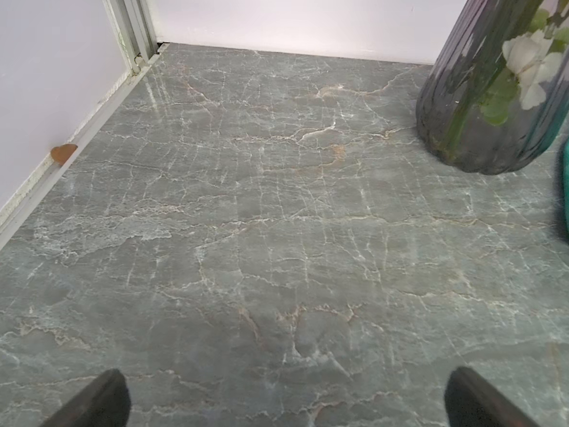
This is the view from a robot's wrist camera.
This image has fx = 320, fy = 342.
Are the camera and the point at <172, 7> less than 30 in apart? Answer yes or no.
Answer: Yes
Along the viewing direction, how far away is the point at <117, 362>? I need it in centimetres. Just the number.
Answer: 17.4
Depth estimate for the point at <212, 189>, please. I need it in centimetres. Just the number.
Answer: 24.8
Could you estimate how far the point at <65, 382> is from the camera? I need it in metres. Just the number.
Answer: 0.168
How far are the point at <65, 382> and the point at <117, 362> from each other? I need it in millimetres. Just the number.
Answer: 26
